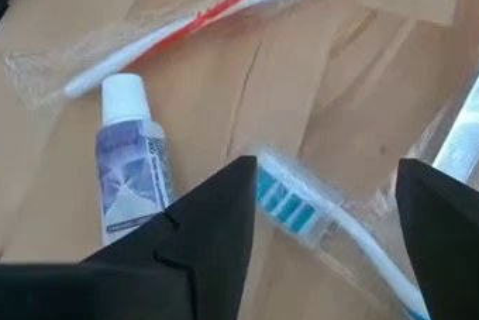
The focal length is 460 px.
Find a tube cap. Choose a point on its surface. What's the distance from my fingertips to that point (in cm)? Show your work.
Where the fingertips would meet: pixel (337, 173), depth ≈ 10.9 cm
Tube cap: pixel (126, 106), depth ≈ 16.7 cm
Forward = object depth − fingertip depth = 16.7 − 10.9 = 5.8 cm
Right of the fingertips ≈ -7.1 cm
Down from the fingertips ≈ -1.5 cm
Total distance = √(forward² + right² + down²) = √(5.8² + (-7.1)² + (-1.5)²) = 9.3 cm
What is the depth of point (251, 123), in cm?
18.1
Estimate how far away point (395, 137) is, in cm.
17.6
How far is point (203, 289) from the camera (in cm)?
6.5
